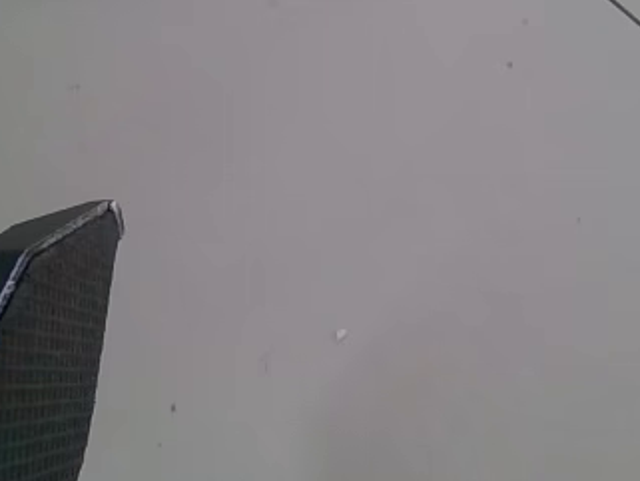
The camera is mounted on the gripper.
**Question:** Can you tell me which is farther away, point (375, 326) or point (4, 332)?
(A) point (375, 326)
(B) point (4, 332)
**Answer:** (A)

